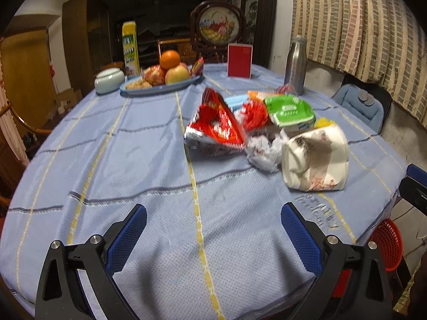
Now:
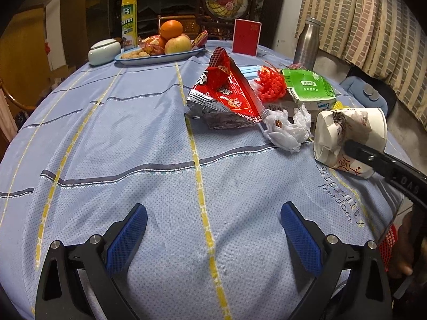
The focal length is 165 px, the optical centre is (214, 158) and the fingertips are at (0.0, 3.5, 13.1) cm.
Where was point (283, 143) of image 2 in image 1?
[262, 165]
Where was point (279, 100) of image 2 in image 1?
[264, 125]
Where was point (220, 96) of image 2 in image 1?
[212, 129]
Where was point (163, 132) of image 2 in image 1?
[167, 161]
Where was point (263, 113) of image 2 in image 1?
[247, 141]
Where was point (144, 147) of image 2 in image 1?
[153, 174]
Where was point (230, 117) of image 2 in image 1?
[220, 145]
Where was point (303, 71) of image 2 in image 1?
[284, 97]
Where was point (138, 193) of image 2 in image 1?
[150, 208]
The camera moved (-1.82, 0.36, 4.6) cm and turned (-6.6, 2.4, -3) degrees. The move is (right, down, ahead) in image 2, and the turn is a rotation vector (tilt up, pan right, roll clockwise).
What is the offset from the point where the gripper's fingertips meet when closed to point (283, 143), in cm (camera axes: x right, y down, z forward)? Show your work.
In image 1: (262, 165)
Lens distortion: too large to triangulate
Estimated depth ≈ 16.3 cm
Right of the camera ≈ 7.3 cm
Down from the camera ≈ -1.6 cm
From the fingertips = (right, down, depth) - fingertips = (7.3, -1.6, 16.3) - (0.0, 3.5, 13.1) = (7.3, -5.1, 3.2) cm
Would the fingertips close on that exact spot? no
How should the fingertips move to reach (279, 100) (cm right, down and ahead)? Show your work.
In image 1: (264, 125)
Lens distortion: too large to triangulate
Estimated depth ≈ 18.9 cm
Right of the camera ≈ 8.4 cm
Down from the camera ≈ -7.5 cm
From the fingertips = (right, down, depth) - fingertips = (8.4, -7.5, 18.9) - (0.0, 3.5, 13.1) = (8.4, -11.0, 5.8) cm
Would the fingertips close on that exact spot? no
